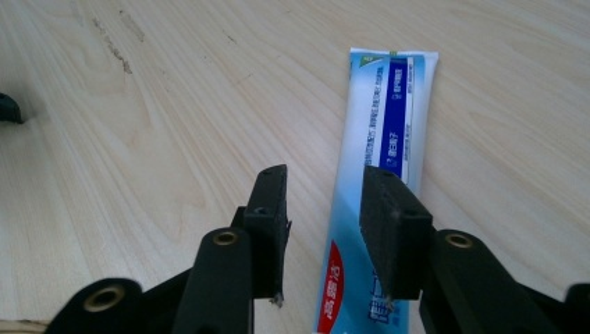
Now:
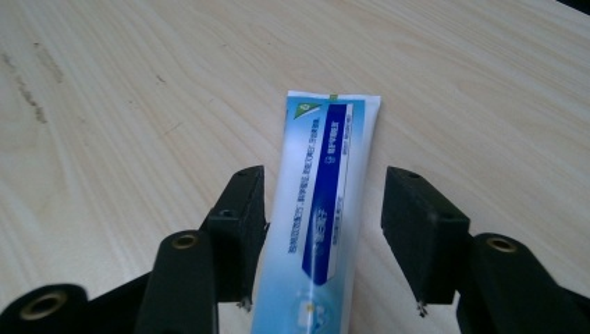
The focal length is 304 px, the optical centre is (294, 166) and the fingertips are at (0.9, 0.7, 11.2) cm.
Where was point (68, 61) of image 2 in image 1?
[149, 25]
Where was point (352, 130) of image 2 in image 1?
[415, 75]
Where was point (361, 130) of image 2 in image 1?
[422, 76]
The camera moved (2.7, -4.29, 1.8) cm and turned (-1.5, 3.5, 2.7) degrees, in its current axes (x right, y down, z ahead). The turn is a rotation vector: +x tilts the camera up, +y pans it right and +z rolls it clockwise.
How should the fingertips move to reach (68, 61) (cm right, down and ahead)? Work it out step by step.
Match in image 1: (149, 25)
Lens distortion: small
Corrected for the turn = (149, 25) rotated by (1.5, -3.5, -2.7) degrees = (116, 18)
Shift in x = 116 - 68 = 48 px
Pixels from centre = 116 - 294 = -178 px
Depth = (focal length · move right - pixels from centre · move ahead) / shift = (304 · 2.7 - (-178) · 1.8) / 48 = (820.8 - (-320.4)) / 48 = 1141.2 / 48 = 23.8 cm
Right of the camera ≈ -17.9 cm
Down from the camera ≈ -8.3 cm
From the fingertips = (right, down, depth) - fingertips = (-17.9, -8.3, 23.8) - (0.9, 0.7, 11.2) = (-18.8, -9.0, 12.6) cm
Between the fingers? no
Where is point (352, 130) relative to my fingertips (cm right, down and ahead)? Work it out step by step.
Match in image 1: (415, 75)
Lens distortion: small
Corrected for the turn = (415, 75) rotated by (1.5, -3.5, -2.7) degrees = (390, 63)
Shift in y = 63 - 130 = -67 px
Pixels from centre = 63 - 166 = -103 px
Depth = (focal length · move down - pixels from centre · move ahead) / shift = (304 · (-4.29) - (-103) · 1.8) / (-67) = (-1304.16 - (-185.4)) / (-67) = -1118.76 / (-67) = 16.7 cm
Right of the camera = (x - centre x) · depth / focal length = (352 - 294) · 16.7 / 304 = 3.2 cm
Down from the camera = (y - centre y) · depth / focal length = (130 - 166) · 16.7 / 304 = -2.0 cm
From the fingertips = (right, down, depth) - fingertips = (3.2, -2.0, 16.7) - (0.9, 0.7, 11.2) = (2.3, -2.7, 5.5) cm
Between the fingers? no
